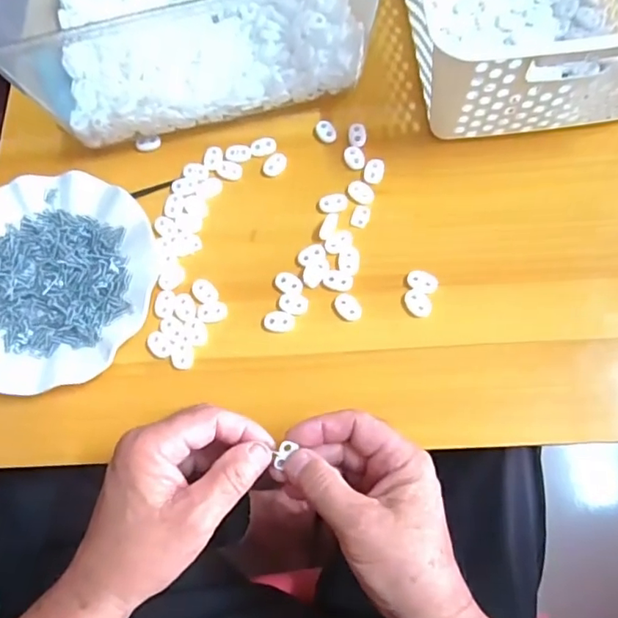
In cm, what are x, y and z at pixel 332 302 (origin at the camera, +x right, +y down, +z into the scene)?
(1.9, -0.5, 42.0)

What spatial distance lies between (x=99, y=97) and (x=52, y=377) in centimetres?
24.6

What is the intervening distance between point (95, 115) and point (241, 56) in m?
0.14

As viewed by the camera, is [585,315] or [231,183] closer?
[585,315]

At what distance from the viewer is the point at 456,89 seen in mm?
395

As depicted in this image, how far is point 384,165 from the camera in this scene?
0.46m

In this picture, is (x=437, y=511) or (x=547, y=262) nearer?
(x=437, y=511)

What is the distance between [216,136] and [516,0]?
30.5 cm

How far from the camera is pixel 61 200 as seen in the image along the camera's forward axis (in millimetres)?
457

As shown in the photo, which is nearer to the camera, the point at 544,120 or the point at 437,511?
the point at 437,511

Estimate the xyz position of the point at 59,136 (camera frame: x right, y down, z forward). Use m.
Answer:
(-0.234, -0.161, 0.499)

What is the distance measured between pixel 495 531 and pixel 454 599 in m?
0.13

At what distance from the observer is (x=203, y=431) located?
0.31 metres

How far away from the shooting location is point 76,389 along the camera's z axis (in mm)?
413

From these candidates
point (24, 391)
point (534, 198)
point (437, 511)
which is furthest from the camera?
point (534, 198)

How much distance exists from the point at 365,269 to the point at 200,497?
0.22 metres

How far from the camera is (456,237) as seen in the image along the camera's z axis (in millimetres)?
440

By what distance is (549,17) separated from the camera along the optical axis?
483 millimetres

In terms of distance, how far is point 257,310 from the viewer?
0.42m

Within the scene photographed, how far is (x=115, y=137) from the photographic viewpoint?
0.47 meters

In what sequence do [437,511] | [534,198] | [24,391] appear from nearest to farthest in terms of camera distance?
[437,511] → [24,391] → [534,198]

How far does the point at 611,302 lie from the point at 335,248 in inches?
8.71

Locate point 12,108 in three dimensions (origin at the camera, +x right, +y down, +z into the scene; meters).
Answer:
(-0.281, -0.190, 0.505)
